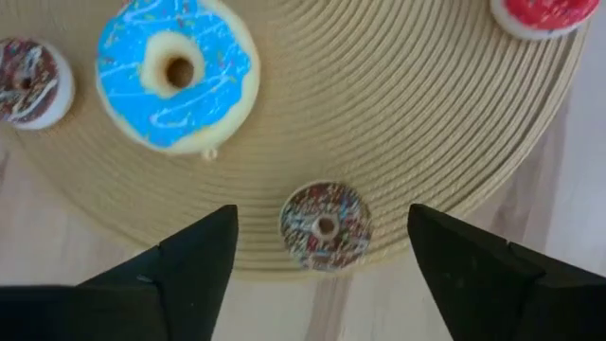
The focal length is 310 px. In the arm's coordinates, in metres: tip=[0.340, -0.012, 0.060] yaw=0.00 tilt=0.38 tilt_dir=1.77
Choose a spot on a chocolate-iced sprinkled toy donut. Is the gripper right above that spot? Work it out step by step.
Chocolate-iced sprinkled toy donut: pixel (325, 216)
Where the gripper would land: (330, 207)
Gap right in the picture ≈ -0.003 m
Gap up in the picture ≈ -0.005 m
Picture right, in the arm's axes = (cos(yaw), sin(yaw)) = (cos(0.00), sin(0.00)) = (1.000, 0.000)
Picture up, in the arm's axes = (-sin(yaw), cos(yaw)) = (0.000, 1.000)
Move = gap right × picture right + gap up × picture up = -0.003 × (1.000, 0.000) + (-0.005) × (0.000, 1.000) = (-0.003, -0.005) m
New position = tip + move = (0.340, -0.012) + (-0.003, -0.005) = (0.337, -0.017) m
Length of the move = √((-0.003)² + (-0.005)²) = 0.006 m
Lined up (within 0.02 m)? 0.006 < 0.02, so yes
